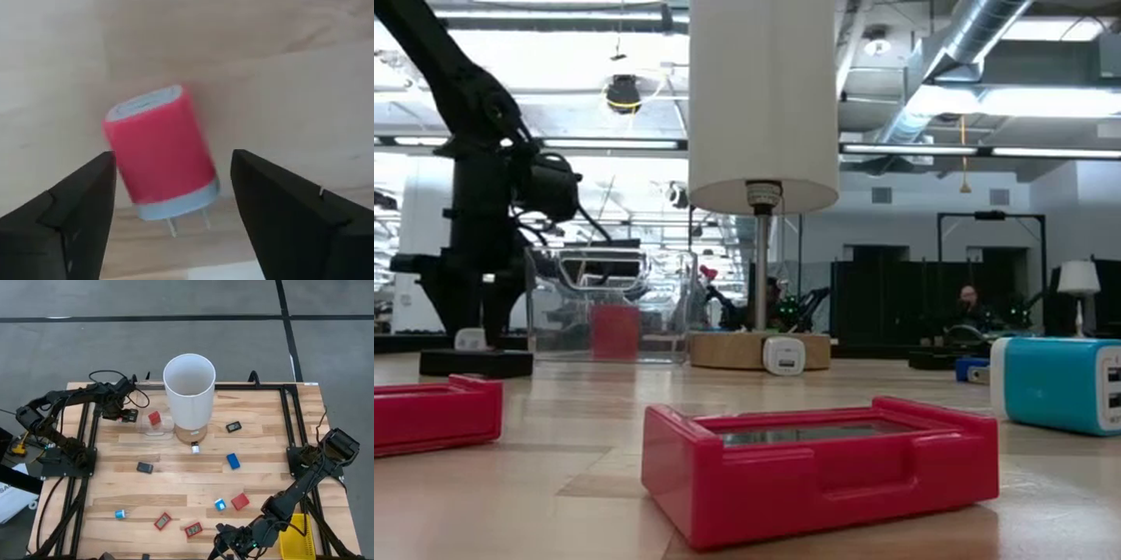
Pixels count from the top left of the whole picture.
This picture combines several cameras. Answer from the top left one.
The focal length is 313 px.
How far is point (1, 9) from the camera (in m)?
0.108
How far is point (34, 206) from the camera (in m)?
0.065
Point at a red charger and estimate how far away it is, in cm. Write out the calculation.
Location: (162, 150)
Opposite edges: (141, 95), (181, 216)
Apparent size = sqrt((181 - 141)**2 + (216 - 95)**2) = 127 px
Actual size ~ 4.1 cm
Depth = focal length * actual size / apparent size = 313 * 4.1 / 127 = 10.1 cm
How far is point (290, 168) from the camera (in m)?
0.121
